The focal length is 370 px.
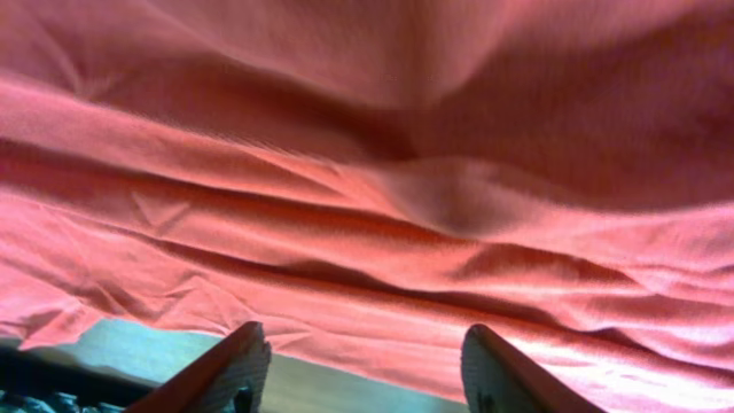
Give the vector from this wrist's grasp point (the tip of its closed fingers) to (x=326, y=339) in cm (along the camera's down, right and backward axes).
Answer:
(4.2, -2.1, -12.0)

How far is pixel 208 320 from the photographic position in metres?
0.22

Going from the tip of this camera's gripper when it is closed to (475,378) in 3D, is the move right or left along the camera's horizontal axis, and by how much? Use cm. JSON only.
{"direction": "right", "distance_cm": 2.6}

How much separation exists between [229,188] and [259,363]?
0.08 meters

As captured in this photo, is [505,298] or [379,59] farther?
[505,298]

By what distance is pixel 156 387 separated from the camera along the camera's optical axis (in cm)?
32.6

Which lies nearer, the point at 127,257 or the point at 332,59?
the point at 332,59

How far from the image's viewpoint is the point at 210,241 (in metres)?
0.16

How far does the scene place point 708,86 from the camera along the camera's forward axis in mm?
89

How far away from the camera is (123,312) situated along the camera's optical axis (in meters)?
0.22

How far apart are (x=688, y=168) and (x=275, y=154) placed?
0.396 ft

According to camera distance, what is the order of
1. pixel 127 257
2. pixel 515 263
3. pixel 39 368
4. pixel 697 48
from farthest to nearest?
pixel 39 368 > pixel 127 257 > pixel 515 263 > pixel 697 48

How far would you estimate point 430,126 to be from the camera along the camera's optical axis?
0.370 feet

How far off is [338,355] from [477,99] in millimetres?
174

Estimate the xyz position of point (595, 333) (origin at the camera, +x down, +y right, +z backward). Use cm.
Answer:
(5.7, 10.4, -16.5)

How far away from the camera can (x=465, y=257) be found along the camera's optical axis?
147 mm

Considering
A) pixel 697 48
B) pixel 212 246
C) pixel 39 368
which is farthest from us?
pixel 39 368

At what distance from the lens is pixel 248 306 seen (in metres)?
0.20

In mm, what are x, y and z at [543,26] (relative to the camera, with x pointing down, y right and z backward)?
(-43, 43, -89)

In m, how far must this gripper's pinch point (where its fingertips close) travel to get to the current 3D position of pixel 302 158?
0.06

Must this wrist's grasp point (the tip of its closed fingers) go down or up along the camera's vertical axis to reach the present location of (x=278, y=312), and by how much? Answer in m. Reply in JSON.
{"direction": "down", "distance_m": 0.024}

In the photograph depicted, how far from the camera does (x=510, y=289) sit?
15.3 cm

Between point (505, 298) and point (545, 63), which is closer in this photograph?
point (545, 63)

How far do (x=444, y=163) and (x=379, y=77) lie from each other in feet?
0.10

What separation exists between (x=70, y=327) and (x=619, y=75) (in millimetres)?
338

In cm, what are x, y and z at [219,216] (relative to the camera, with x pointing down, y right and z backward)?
(0.5, -5.9, -15.3)

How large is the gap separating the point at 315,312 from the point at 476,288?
87 mm
